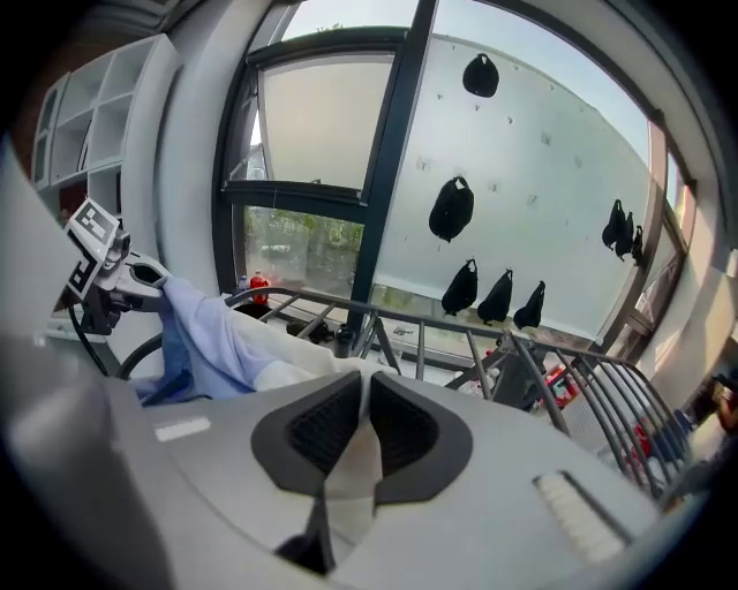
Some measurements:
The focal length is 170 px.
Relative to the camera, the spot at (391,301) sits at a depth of 33.4 inches.
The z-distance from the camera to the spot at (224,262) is 35.7 inches.
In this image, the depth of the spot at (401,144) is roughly 19.2 inches.
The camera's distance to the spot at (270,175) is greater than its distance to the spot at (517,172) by 16.5 inches.
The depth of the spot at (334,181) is 28.7 inches.
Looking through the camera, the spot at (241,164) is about 29.4 inches away.
